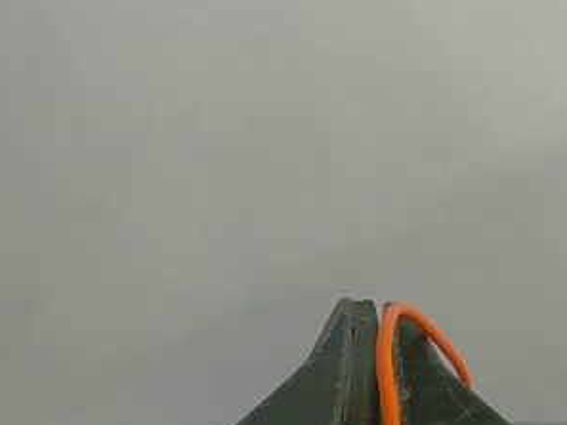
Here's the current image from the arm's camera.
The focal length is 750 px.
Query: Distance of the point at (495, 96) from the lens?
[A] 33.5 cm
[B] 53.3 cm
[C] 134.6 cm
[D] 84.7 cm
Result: B
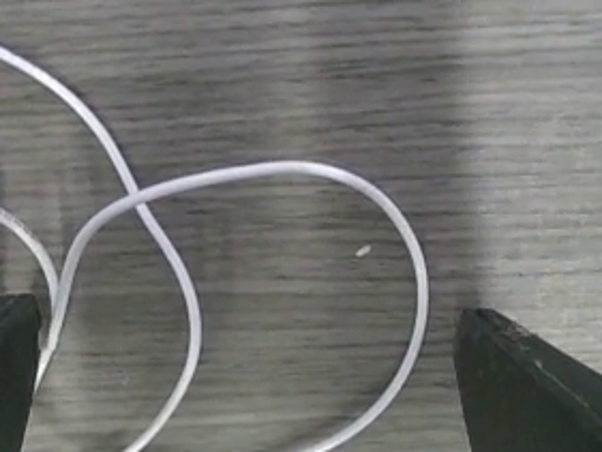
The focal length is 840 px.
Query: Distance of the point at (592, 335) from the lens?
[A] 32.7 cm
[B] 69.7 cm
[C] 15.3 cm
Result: C
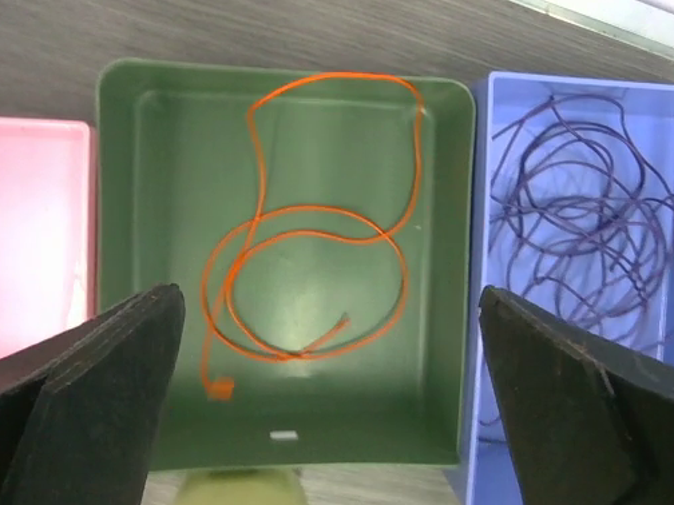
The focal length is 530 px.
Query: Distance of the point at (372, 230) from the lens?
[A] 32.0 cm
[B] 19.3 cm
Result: A
